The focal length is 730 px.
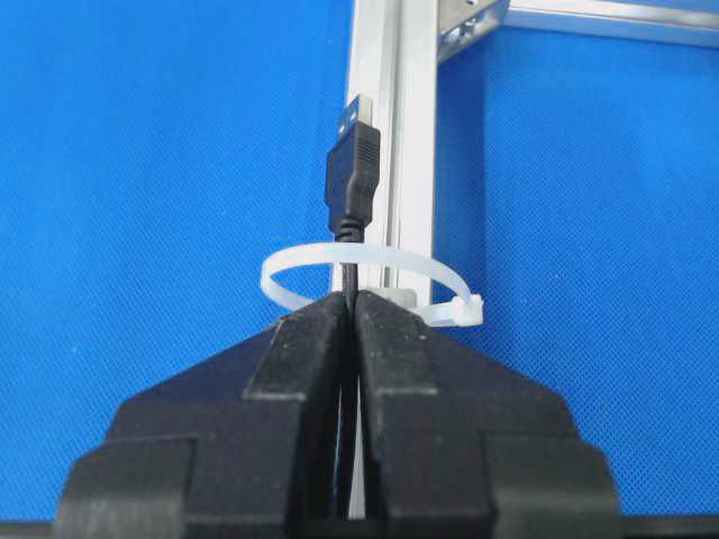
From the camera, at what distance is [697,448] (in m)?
0.223

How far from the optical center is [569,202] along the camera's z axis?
0.258 meters

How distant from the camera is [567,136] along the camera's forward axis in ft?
0.888

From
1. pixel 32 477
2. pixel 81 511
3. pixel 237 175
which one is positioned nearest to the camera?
pixel 81 511

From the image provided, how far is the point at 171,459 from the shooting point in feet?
0.266

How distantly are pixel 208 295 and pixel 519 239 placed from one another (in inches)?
4.17

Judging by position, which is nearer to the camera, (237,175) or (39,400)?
(39,400)

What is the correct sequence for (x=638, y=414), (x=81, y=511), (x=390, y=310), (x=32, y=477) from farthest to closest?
1. (x=638, y=414)
2. (x=32, y=477)
3. (x=390, y=310)
4. (x=81, y=511)

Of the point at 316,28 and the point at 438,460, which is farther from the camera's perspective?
the point at 316,28

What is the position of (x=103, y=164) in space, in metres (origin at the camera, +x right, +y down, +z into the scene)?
(-0.086, -0.039, 0.249)

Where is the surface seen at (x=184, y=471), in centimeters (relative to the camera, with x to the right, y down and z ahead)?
(-1.9, 2.1, 8.0)

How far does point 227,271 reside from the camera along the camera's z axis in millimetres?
235

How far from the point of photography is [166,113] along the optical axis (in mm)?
260

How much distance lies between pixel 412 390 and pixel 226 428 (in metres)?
0.026

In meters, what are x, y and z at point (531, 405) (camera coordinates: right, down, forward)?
(0.022, 0.016, 0.093)

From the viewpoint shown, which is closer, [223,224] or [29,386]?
[29,386]

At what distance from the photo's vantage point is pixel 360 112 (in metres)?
0.154

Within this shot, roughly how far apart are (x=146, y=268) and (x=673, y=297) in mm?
174

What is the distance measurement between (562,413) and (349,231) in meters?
0.068

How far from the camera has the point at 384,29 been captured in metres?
0.248

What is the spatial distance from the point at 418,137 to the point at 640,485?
0.124 m

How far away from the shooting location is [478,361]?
0.361 feet

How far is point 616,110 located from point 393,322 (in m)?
0.190
